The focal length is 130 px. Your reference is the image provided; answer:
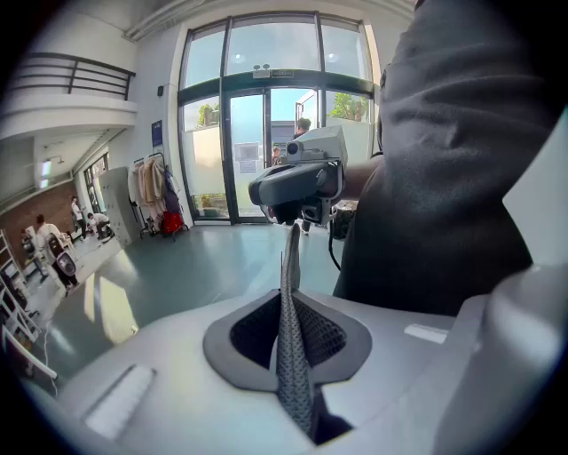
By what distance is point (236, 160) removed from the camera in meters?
2.084

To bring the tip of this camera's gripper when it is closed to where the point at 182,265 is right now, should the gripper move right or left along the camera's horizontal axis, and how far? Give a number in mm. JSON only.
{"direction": "left", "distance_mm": 1367}

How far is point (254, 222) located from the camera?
256.5 cm

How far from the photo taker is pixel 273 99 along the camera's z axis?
166.8 centimetres

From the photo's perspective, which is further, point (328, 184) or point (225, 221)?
point (225, 221)

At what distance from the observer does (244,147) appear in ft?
6.518

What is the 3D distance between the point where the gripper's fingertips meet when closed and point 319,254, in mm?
1779

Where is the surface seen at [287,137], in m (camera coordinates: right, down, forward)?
(0.060, -1.404, 1.934)

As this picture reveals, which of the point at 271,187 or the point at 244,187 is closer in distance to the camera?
the point at 271,187

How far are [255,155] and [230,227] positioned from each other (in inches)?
53.73

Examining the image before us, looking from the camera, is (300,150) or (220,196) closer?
(300,150)

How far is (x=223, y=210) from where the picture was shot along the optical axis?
2.502 m

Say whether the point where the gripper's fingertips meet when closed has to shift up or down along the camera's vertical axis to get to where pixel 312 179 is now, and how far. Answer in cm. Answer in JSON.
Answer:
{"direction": "up", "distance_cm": 11.2}

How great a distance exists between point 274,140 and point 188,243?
7.241ft

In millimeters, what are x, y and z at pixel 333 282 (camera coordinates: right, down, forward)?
(553, 644, 1364)

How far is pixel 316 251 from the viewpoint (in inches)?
72.82

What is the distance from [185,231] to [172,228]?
334 mm

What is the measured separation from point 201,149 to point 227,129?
0.610m

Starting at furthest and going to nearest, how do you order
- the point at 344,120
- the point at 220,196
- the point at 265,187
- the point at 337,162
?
the point at 220,196 > the point at 344,120 > the point at 337,162 > the point at 265,187

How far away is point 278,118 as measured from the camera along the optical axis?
1804mm

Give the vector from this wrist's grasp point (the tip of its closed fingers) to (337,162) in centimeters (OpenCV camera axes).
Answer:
(7.5, -14.9, 7.6)

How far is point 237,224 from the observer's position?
2.544 meters

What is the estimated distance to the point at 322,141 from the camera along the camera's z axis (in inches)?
7.20

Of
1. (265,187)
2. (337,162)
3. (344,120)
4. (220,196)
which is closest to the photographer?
(265,187)

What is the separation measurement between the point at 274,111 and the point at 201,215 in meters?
2.419

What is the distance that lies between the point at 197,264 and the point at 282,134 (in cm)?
230.5

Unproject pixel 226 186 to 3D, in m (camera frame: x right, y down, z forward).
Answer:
(-1.008, -0.678, 2.226)
